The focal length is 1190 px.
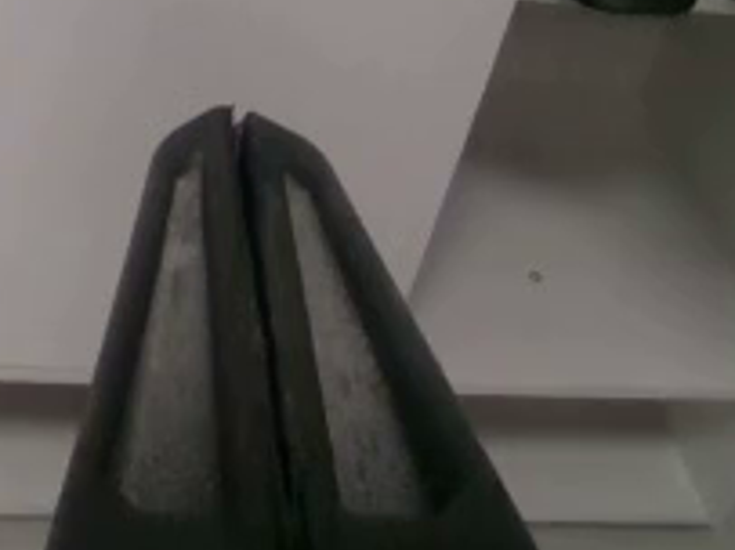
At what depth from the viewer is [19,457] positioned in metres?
0.657

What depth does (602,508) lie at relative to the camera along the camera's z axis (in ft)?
2.481

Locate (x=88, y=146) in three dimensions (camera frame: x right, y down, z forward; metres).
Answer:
(-0.109, -0.050, 0.449)

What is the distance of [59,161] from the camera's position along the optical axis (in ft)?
1.482

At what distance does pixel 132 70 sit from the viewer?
1.405 feet

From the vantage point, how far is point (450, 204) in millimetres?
726

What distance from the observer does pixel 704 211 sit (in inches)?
30.57

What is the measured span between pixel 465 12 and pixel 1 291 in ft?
0.737

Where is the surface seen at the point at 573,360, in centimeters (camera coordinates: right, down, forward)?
(10.4, 4.4, 66.6)

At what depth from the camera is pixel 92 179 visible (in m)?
0.462

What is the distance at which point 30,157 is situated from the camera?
17.59 inches

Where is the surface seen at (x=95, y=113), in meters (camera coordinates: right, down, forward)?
(-0.103, -0.061, 0.438)

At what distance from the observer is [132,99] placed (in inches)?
17.25

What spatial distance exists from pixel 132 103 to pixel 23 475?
11.62 inches
